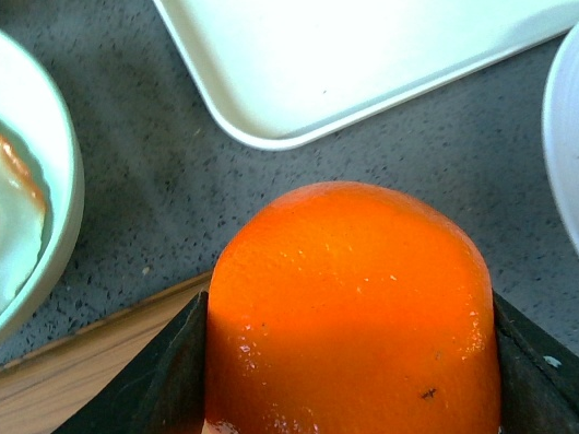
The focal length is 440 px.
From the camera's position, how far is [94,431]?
0.203ft

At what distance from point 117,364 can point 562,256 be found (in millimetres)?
205

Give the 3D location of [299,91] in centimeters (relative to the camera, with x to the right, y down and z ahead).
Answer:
(0.5, -6.3, 22.0)

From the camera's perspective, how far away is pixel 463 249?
9.2cm

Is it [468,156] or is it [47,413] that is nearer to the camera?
[47,413]

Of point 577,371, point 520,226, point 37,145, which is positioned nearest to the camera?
point 577,371

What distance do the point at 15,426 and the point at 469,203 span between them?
0.209 metres

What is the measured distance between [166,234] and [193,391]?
11.6cm

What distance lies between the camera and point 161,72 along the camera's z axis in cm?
21.5

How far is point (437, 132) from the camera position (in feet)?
0.723

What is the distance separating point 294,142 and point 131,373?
5.48 inches

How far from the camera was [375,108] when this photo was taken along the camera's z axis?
20.7cm

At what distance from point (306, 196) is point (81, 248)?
128 mm

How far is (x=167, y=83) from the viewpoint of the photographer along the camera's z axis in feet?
0.701

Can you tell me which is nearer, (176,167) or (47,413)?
(47,413)

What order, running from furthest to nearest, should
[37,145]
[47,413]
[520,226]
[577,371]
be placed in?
[520,226] > [37,145] > [47,413] > [577,371]

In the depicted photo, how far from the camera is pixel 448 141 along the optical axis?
0.220 metres

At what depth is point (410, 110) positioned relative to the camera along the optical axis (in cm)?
22.3

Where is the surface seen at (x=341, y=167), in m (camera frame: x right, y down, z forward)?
(0.025, -0.024, 0.210)

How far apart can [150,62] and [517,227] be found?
0.650ft

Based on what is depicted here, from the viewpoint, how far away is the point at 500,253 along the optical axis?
0.672 ft

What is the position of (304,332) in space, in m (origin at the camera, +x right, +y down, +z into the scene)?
(0.003, 0.023, 0.085)

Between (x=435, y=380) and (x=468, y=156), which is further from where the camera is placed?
(x=468, y=156)
